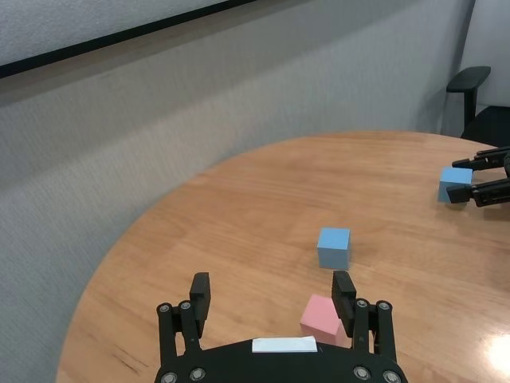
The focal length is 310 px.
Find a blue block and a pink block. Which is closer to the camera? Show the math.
Blue block: pixel (333, 245), depth ≈ 30.7 cm
Pink block: pixel (319, 322), depth ≈ 24.4 cm
Compare the depths: 24.4 < 30.7
Closer: pink block
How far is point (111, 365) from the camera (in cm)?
28.7
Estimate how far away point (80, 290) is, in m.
0.484
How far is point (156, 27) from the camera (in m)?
0.428
